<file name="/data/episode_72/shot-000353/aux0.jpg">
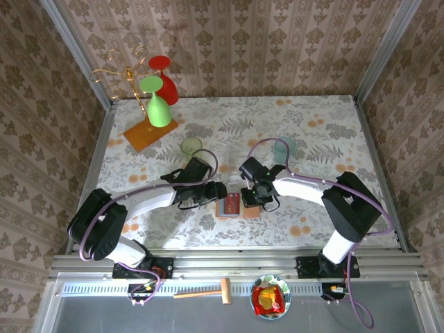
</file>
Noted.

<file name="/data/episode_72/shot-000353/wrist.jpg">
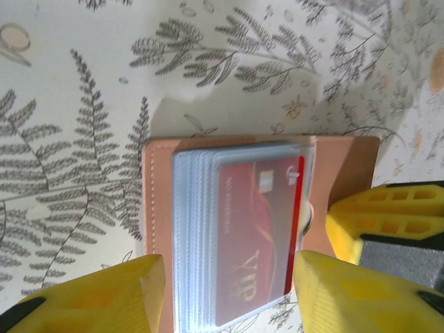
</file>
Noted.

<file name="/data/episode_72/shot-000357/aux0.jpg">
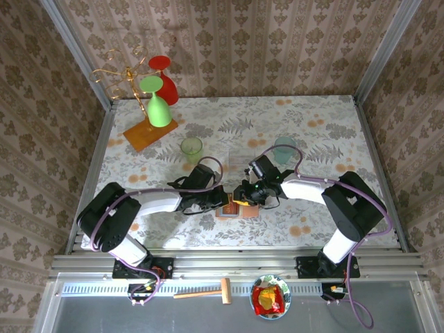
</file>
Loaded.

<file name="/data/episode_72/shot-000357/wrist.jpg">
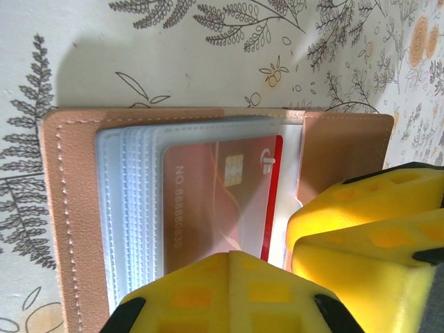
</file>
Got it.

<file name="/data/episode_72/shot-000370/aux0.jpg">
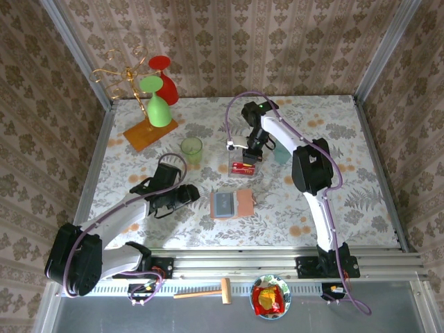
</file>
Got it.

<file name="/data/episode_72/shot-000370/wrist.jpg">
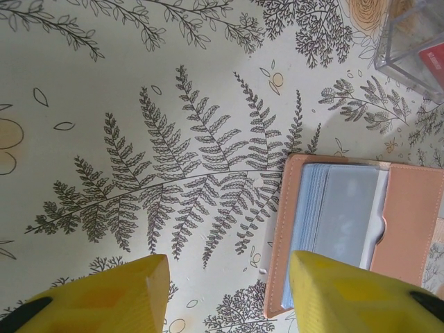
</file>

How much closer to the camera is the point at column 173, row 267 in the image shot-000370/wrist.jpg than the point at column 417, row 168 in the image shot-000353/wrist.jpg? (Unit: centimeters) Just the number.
13
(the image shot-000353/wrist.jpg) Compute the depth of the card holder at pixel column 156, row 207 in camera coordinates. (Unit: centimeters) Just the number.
12
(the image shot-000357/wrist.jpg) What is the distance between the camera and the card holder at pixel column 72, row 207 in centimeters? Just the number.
7
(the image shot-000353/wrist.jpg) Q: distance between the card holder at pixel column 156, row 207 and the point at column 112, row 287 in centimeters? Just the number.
5
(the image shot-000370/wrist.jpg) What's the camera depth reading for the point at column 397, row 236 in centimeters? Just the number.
21
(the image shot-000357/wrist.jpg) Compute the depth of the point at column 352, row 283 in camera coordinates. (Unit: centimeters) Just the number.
8
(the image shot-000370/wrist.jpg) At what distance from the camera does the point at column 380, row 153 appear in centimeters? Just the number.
21
